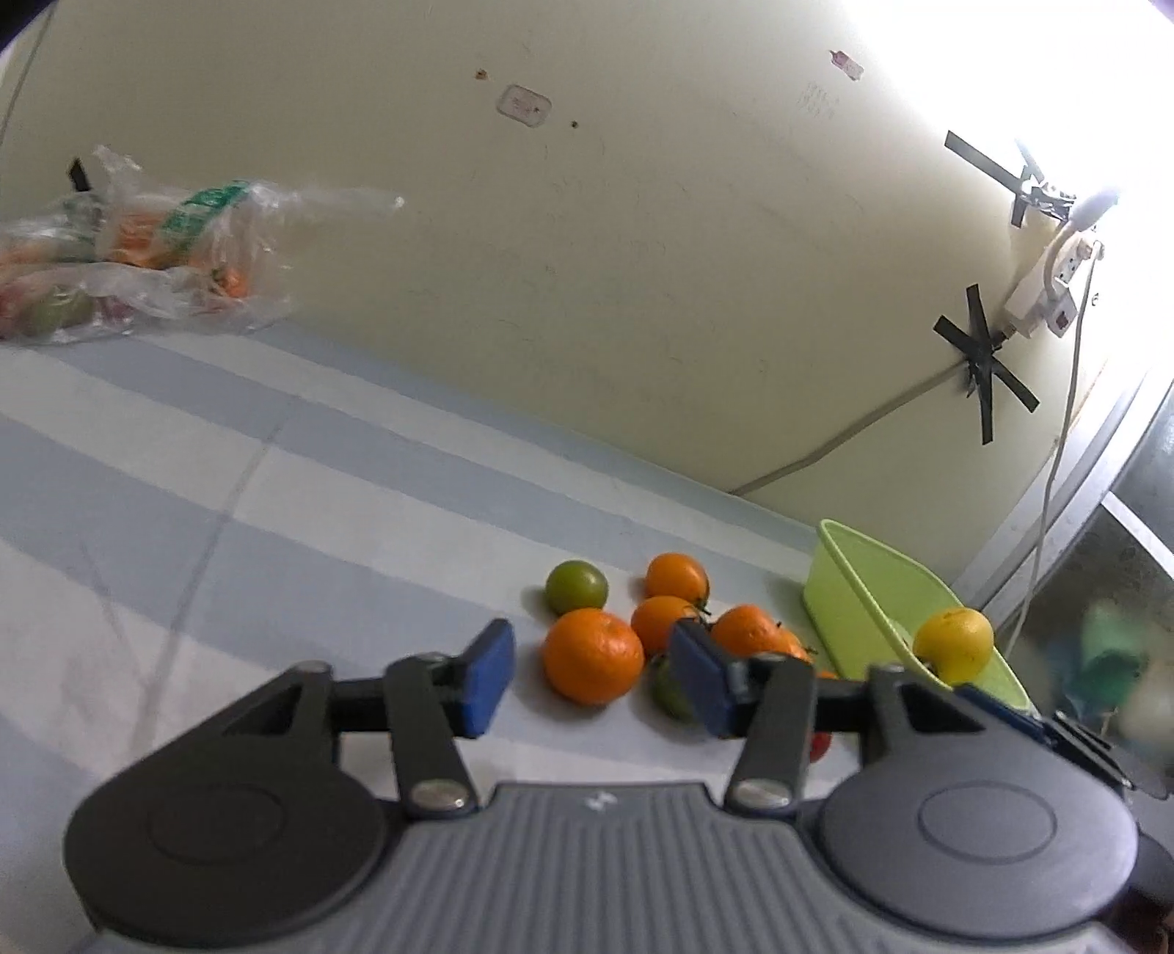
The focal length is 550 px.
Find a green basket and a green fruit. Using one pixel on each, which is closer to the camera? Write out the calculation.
Green basket: at (855, 599), depth ≈ 30.4 cm
Green fruit: at (576, 585), depth ≈ 22.8 cm
Depths: 22.8 < 30.4
Closer to the camera: green fruit
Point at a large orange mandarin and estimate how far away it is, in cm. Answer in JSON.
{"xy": [592, 657], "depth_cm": 18.9}
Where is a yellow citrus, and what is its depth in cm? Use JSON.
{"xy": [952, 644], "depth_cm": 31.8}
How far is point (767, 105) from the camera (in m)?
0.315
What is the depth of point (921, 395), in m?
0.481
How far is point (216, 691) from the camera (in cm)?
12.7
